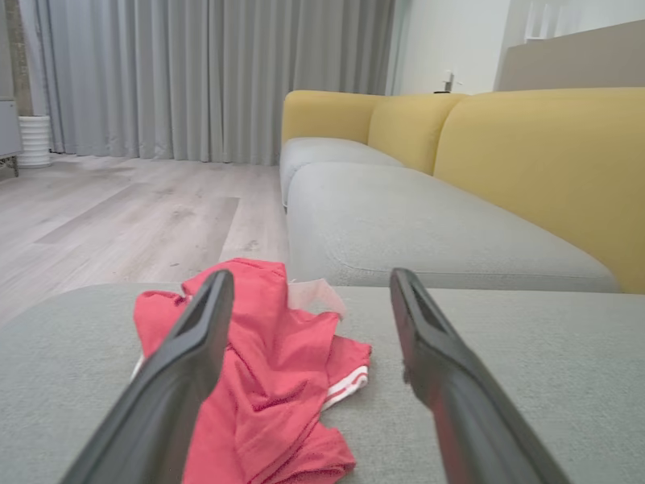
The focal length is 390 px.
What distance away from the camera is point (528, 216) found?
1055 mm

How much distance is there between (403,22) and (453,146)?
2.200 m

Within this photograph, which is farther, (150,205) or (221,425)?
(150,205)

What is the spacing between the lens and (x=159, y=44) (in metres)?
3.288

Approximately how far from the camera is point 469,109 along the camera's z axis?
1.481 metres

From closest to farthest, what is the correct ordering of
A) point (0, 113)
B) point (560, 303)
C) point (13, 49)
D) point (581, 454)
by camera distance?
1. point (581, 454)
2. point (560, 303)
3. point (0, 113)
4. point (13, 49)

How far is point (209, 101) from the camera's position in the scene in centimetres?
349.1

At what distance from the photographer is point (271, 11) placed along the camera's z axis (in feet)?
10.912

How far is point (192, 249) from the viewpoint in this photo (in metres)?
1.548

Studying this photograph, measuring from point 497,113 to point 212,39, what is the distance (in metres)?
2.857

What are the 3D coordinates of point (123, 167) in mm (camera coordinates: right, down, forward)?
(-1575, -595, 3076)

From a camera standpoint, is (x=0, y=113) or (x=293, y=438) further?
(x=0, y=113)

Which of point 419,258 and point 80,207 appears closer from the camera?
point 419,258

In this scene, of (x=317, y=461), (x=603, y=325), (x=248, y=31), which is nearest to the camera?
(x=317, y=461)

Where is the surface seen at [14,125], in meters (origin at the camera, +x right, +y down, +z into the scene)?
(-1.942, -0.739, 2.389)

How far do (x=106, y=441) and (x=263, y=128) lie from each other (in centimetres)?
376.2

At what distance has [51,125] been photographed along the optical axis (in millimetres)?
3356

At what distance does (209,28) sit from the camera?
10.829ft

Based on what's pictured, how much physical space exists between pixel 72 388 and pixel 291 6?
3.706 meters

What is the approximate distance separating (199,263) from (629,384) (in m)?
1.317

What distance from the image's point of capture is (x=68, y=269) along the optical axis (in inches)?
51.05

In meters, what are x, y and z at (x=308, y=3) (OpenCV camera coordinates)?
(-0.121, -2.017, 3.346)

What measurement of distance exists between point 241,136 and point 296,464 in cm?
365.5
